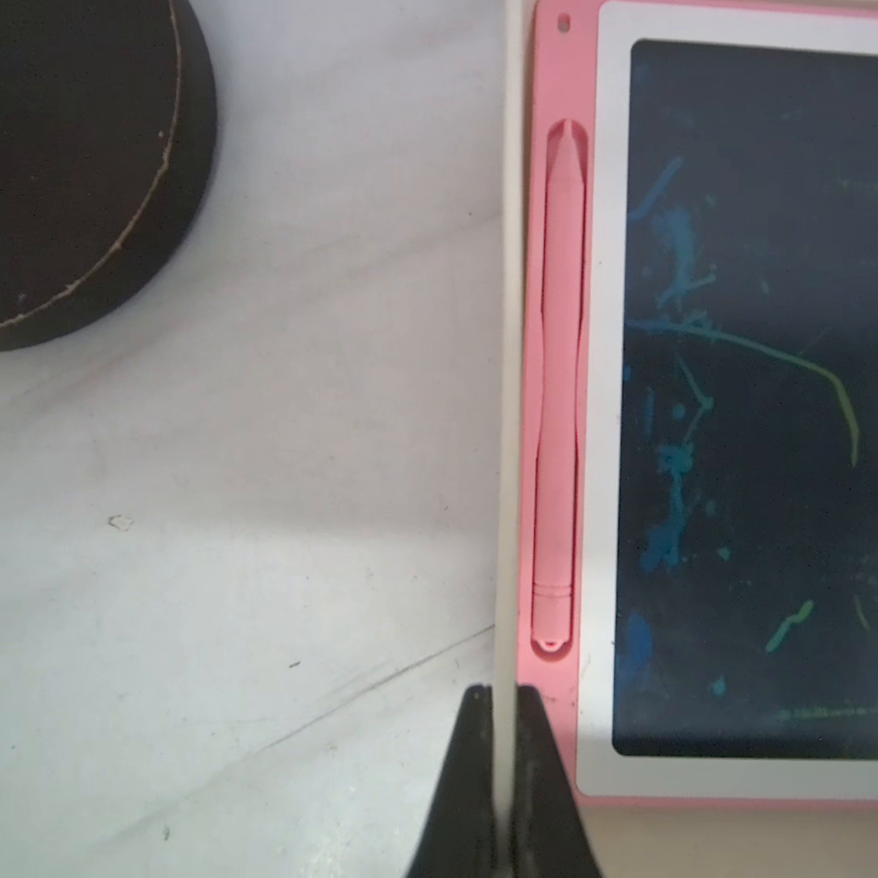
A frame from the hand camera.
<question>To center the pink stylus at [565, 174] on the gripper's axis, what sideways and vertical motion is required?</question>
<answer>right: 1.7 centimeters, up: 8.0 centimeters</answer>
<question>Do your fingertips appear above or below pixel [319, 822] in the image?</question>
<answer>above</answer>
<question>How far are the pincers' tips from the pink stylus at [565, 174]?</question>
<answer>10.7 centimeters</answer>
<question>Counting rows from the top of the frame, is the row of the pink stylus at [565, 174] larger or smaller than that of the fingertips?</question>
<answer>smaller</answer>
